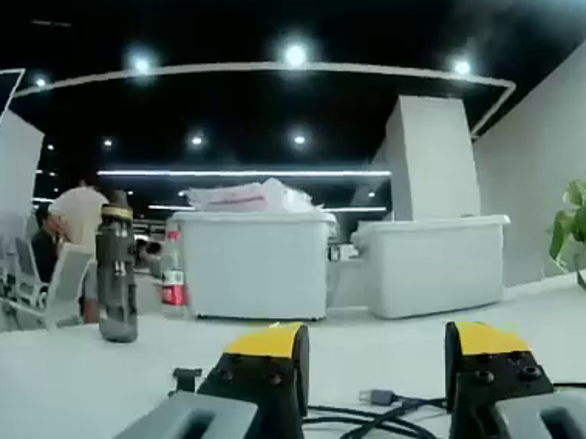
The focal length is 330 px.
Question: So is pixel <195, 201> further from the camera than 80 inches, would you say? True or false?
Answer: false

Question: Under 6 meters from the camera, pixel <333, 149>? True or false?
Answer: true

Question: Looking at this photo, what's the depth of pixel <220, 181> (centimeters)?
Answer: 559.3

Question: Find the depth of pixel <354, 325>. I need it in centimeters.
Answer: 73.5

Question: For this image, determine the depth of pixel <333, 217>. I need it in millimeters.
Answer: 834

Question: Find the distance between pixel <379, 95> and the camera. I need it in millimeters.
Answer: 3416

